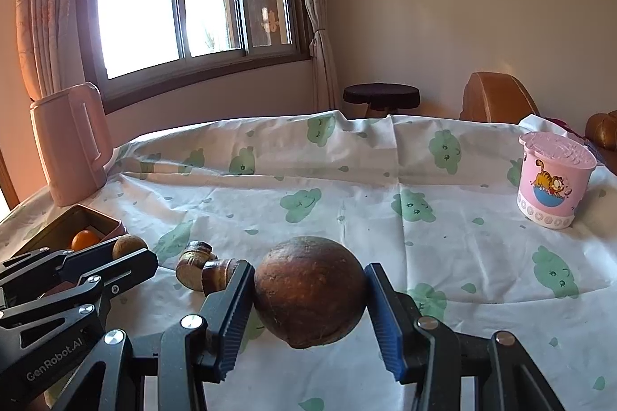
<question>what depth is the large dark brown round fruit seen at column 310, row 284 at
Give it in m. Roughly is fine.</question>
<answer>around 0.09 metres</answer>
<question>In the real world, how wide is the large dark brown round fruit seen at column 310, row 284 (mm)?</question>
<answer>around 42 millimetres</answer>
